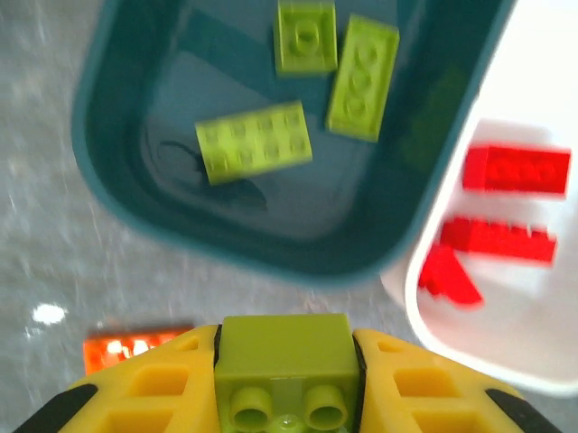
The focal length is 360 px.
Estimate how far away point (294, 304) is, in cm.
23.8
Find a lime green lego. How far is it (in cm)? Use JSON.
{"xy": [287, 369], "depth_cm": 7.2}
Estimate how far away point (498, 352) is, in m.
0.221
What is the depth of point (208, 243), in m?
0.160
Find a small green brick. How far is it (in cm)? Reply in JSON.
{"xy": [305, 29], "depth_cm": 19.2}
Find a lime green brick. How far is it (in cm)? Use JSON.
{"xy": [244, 144], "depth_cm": 20.5}
